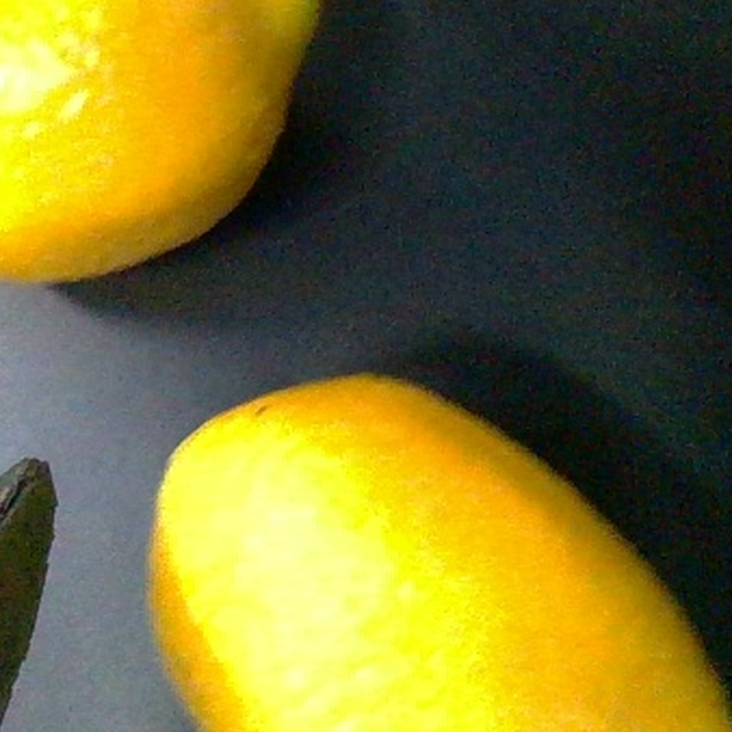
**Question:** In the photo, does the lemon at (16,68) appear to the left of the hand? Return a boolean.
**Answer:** true

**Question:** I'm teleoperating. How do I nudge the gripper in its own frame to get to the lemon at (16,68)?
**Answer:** left: 4.9 cm; up: 4.1 cm; forward: 3.1 cm

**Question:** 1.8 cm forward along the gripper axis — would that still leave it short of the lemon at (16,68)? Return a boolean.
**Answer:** true

